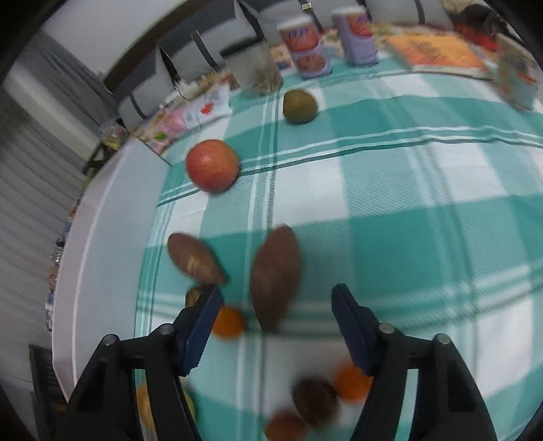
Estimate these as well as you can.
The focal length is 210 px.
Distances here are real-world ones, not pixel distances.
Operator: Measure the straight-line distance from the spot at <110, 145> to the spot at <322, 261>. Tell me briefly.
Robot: About 1.660 meters apart.
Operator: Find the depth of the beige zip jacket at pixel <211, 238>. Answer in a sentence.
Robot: This image doesn't seem to have a beige zip jacket in it.
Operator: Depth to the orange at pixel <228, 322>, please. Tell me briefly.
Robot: 0.163 meters, roughly.
